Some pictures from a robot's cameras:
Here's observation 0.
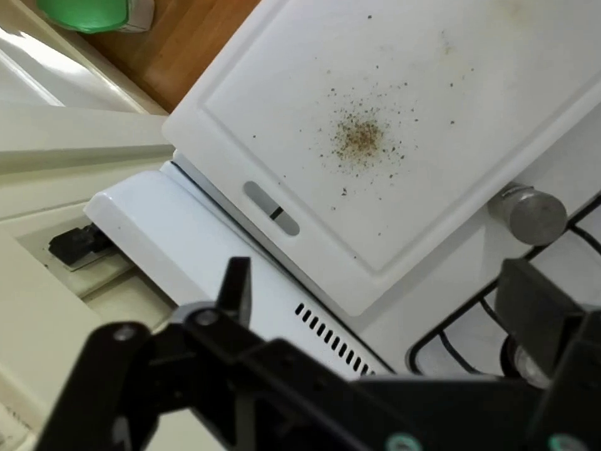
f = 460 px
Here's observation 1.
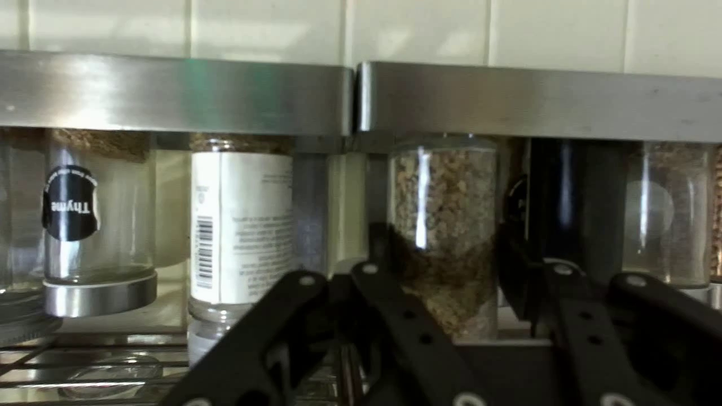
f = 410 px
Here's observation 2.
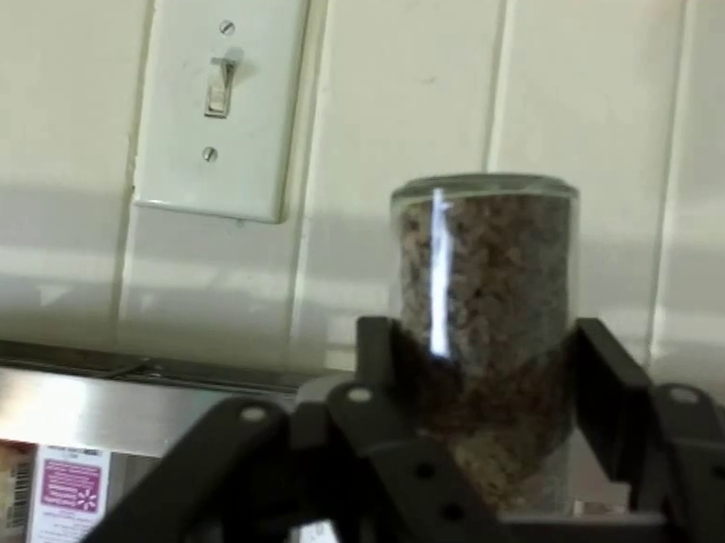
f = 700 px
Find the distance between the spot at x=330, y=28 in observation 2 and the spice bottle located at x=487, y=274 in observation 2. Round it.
22 centimetres
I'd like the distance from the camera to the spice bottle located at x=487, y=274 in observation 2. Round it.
15 centimetres
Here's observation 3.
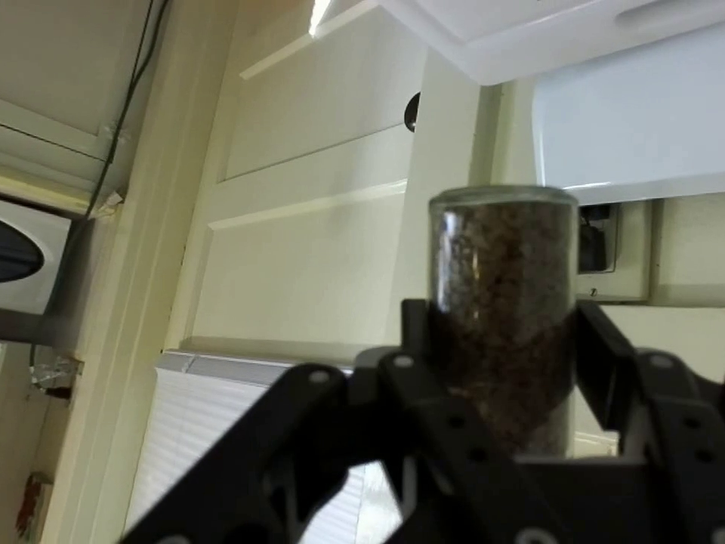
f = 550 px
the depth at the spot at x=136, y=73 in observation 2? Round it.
33 centimetres
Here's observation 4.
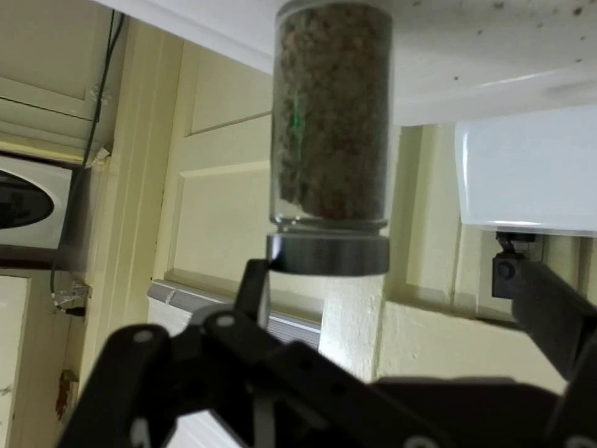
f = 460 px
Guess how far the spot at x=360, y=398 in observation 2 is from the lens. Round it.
12 centimetres
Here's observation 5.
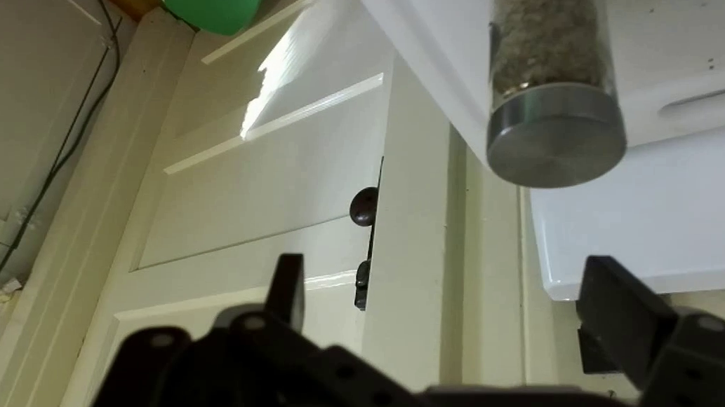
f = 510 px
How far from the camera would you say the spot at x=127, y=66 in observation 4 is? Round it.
128 centimetres
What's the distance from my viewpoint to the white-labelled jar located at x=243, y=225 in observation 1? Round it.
16 centimetres
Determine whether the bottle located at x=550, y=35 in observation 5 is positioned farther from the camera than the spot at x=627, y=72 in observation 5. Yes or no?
no
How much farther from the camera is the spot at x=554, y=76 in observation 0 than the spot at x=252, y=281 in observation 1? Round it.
25 centimetres
